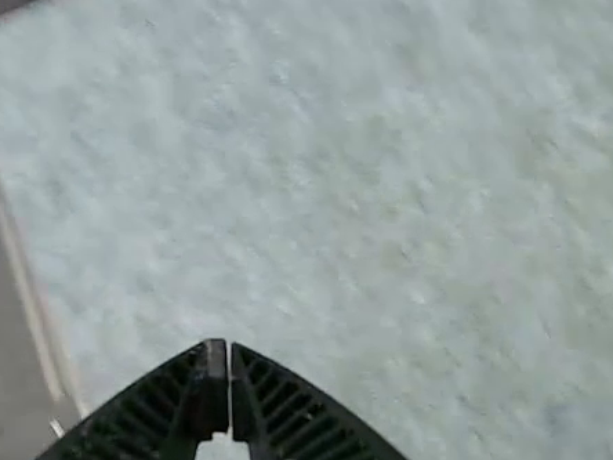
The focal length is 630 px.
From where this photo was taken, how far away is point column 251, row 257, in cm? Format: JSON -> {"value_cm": 29.2}
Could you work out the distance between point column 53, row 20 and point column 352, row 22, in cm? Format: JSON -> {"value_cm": 19.0}
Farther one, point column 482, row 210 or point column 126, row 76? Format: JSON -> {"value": "point column 126, row 76"}
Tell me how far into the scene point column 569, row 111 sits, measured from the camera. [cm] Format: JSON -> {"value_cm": 28.0}
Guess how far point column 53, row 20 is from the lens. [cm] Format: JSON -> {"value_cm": 38.1}
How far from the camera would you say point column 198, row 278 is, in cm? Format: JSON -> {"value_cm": 29.4}
